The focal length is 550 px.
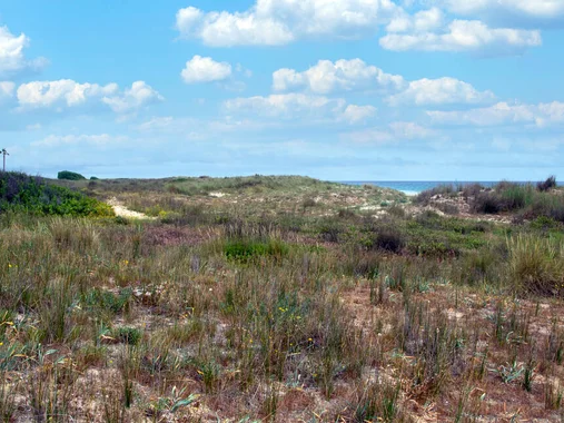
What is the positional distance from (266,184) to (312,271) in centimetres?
3671

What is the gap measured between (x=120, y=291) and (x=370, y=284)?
3.25 metres

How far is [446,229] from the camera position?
736 inches

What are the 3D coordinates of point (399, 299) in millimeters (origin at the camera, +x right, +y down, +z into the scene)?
(1447, 1085, 6789)

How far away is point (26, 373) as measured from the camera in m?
3.95

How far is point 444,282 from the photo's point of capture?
28.9 feet

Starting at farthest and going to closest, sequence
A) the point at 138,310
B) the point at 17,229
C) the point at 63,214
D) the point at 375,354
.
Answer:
the point at 63,214 → the point at 17,229 → the point at 138,310 → the point at 375,354

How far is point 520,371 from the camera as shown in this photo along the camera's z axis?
455cm

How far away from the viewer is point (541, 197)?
79.4 ft

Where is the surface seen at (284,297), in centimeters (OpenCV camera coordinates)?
(2, 91, 583)

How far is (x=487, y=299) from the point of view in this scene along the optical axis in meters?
7.13

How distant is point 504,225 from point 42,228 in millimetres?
16184

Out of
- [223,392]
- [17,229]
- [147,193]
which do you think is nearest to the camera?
[223,392]

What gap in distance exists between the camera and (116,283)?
686cm

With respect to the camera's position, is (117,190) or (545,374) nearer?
(545,374)

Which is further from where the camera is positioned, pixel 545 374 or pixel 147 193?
pixel 147 193

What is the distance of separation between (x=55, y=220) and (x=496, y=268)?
8.80 m

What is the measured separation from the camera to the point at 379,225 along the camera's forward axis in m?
18.1

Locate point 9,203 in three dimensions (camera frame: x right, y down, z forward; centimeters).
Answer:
(-841, -26, 1722)

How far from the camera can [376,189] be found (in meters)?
43.9

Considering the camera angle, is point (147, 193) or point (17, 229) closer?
point (17, 229)

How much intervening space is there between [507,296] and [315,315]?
3483 mm

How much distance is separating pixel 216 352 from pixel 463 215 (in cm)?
2248
